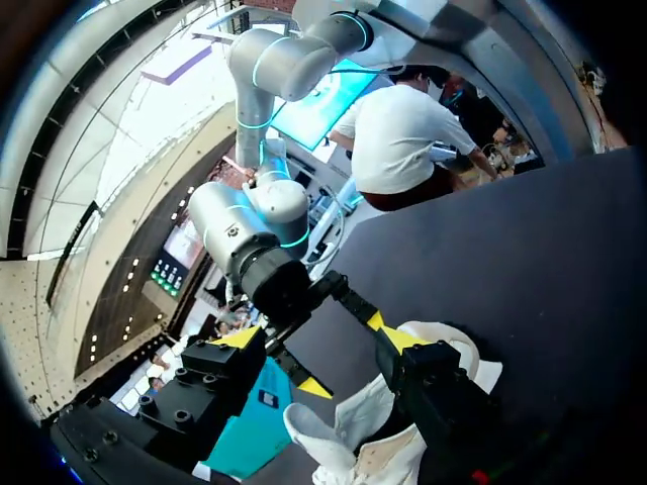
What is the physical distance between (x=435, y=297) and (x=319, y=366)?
0.337 m

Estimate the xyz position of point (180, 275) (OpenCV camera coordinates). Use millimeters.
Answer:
(-4386, 867, 5582)

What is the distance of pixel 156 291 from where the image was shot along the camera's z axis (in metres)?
5.289

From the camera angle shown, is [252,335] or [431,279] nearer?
[252,335]

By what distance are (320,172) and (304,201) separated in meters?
4.976

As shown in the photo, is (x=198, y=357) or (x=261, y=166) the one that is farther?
(x=261, y=166)

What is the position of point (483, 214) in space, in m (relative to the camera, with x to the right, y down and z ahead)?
(0.281, -0.057, 0.289)

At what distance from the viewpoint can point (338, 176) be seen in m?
4.922

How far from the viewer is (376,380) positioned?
18.2 cm

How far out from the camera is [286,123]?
4.028ft

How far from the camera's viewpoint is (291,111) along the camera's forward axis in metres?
1.201

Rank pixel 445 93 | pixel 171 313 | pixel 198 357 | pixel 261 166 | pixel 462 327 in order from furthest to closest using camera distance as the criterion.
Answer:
pixel 171 313 → pixel 445 93 → pixel 261 166 → pixel 462 327 → pixel 198 357

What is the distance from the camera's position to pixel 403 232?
0.536 m

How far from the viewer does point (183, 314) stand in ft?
18.620

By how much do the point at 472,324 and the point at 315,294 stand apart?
205 millimetres

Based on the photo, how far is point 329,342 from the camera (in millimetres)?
531

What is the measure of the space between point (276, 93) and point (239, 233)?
0.271 metres

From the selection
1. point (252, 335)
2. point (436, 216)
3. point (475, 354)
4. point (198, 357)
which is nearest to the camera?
point (198, 357)

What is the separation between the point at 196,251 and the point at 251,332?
6.745 m

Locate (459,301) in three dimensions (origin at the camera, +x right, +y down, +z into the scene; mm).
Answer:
(195, 76, 250)

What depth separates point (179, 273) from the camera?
5567 millimetres

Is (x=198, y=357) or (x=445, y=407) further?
(x=198, y=357)

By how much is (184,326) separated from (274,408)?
7.262 meters
